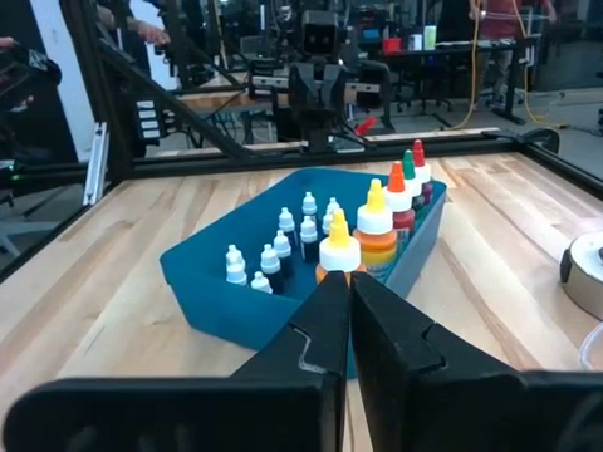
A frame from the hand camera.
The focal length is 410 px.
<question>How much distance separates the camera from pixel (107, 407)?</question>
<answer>Pixel (107, 407) sits about 3.4 cm away.</answer>
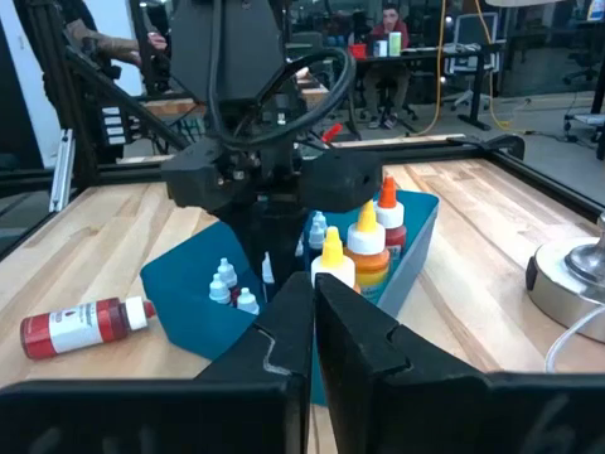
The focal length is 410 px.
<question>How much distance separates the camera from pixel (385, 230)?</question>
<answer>Pixel (385, 230) sits about 31.9 cm away.</answer>
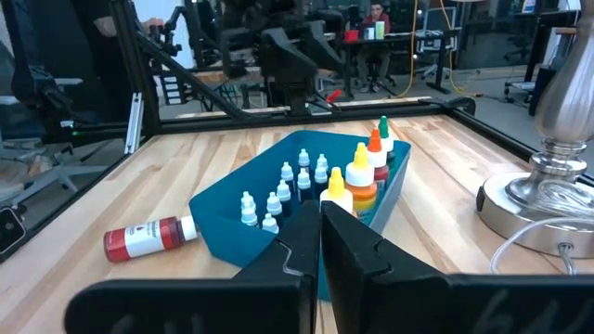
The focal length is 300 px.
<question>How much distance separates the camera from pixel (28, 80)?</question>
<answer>Pixel (28, 80) sits about 67.2 cm away.</answer>
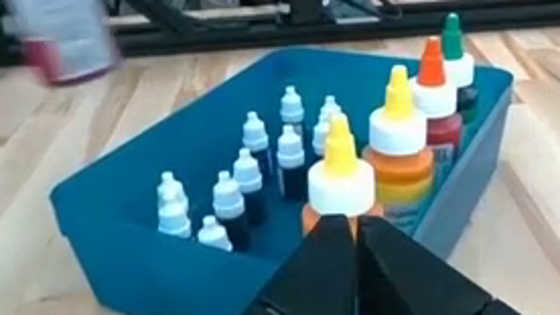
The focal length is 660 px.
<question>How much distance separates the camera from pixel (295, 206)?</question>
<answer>Pixel (295, 206) sits about 42.6 cm away.</answer>
